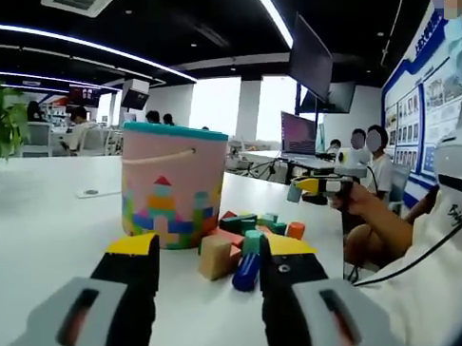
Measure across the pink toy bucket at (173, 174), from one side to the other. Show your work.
True size ≈ 16.4 cm
Edge pixels: (123, 182), (219, 192)
Apparent size = √((219 − 123)² + (192 − 182)²) = 97 px
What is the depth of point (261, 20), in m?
2.741
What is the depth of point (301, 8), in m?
2.064
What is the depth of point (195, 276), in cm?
24.2
